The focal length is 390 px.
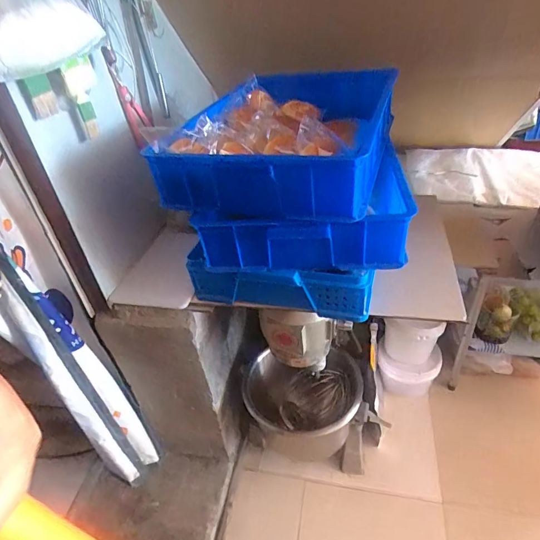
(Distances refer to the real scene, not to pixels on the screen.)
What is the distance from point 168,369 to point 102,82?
2.486 ft

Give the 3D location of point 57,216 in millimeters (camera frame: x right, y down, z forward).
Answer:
(-445, -113, 808)

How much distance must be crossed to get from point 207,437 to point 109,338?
1.562 feet

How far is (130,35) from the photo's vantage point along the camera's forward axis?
1.016 metres

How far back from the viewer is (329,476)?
1.286m

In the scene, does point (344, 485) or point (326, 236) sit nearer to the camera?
point (326, 236)

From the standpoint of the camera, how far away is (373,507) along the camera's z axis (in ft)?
3.955

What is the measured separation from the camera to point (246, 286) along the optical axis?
81.4 centimetres

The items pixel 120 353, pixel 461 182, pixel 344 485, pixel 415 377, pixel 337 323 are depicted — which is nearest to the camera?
pixel 337 323

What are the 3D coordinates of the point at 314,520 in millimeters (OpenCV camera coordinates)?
(140, 786, 1208)

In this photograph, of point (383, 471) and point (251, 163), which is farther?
point (383, 471)

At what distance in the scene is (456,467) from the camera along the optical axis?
1.317 m

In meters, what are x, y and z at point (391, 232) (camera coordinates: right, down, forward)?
(0.208, -0.064, 0.662)

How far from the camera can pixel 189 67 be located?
129.8 cm

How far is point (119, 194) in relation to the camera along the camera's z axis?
1.104m

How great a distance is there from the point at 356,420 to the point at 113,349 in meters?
0.727

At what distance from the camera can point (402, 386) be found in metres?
1.431

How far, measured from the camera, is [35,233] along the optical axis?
2.790 ft

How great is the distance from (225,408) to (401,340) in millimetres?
634

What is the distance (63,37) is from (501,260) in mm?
1312

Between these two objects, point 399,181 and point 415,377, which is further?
point 415,377

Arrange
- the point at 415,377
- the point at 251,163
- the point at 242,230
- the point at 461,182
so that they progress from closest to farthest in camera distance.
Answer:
the point at 251,163 < the point at 242,230 < the point at 415,377 < the point at 461,182

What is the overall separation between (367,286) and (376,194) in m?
0.198
